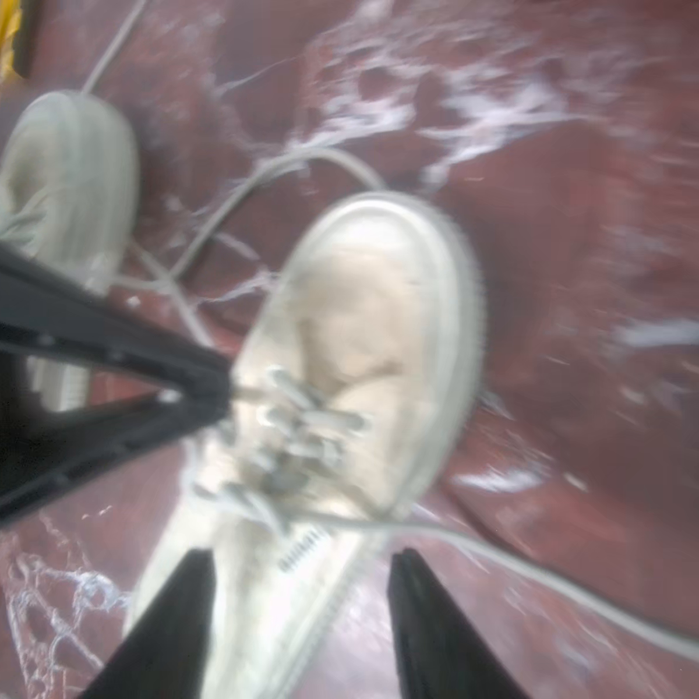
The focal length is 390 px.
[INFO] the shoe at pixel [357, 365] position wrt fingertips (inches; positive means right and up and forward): +1, +0, +3
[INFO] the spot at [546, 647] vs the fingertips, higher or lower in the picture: lower
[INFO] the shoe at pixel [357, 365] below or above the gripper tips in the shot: above
